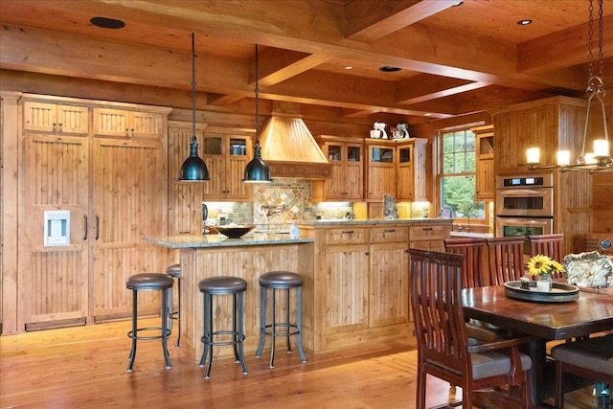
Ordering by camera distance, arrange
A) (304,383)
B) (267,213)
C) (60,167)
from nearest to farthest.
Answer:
(304,383) < (60,167) < (267,213)

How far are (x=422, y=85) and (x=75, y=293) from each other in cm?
487

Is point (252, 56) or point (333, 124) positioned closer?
point (252, 56)

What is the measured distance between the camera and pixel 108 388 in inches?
143

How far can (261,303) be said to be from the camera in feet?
14.3

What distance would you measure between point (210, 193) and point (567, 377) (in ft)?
15.6

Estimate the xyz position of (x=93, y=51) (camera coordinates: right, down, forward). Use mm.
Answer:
(-2092, -1505, 4773)

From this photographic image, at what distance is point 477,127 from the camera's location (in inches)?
282

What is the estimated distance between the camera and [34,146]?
210 inches

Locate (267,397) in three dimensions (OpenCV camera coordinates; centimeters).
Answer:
(-28, 138, 349)

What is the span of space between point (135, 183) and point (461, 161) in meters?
4.86

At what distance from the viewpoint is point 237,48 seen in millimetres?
5074

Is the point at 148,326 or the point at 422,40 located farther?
the point at 148,326

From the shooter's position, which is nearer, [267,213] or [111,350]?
[111,350]

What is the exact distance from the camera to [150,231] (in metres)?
6.00

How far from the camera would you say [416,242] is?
5.08 meters

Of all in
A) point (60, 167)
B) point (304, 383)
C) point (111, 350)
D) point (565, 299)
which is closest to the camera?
point (565, 299)

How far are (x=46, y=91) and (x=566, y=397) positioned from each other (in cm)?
600

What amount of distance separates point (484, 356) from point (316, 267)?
2036mm

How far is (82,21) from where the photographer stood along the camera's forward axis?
4.30m

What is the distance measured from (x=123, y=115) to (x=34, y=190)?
129cm

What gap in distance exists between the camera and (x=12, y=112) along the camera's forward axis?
5211 mm

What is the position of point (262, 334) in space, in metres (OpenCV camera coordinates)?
(-0.39, 1.16, 4.32)
